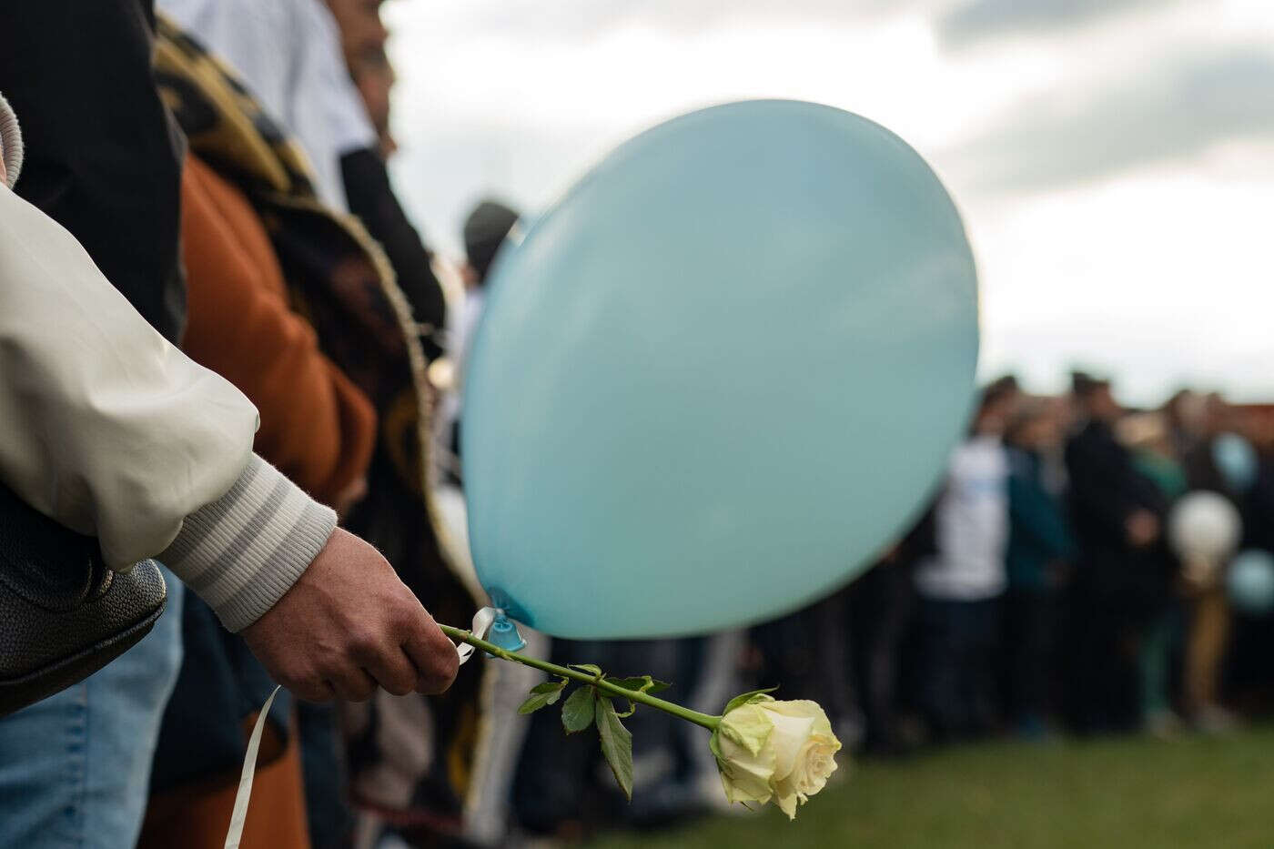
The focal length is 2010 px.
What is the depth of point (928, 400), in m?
1.14
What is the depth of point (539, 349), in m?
1.05
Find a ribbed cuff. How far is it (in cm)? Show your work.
Position in the image: (250, 544)
Opposite edges: (197, 593), (305, 493)
Size in the image = √((305 − 197)² + (593 − 493)²) = 147 px
Physical size ≈ 7.0 cm
Distance = focal length × physical size ÷ size in the image = 2010 × 7.0 ÷ 147 = 95.7 cm
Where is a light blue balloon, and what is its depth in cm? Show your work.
Position in the image: (719, 372)
Opposite edges: (512, 613), (910, 151)
Size in the image = √((910 − 512)² + (613 − 151)²) = 610 px
Physical size ≈ 32.4 cm
Distance = focal length × physical size ÷ size in the image = 2010 × 32.4 ÷ 610 = 106.8 cm
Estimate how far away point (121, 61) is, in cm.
112.1
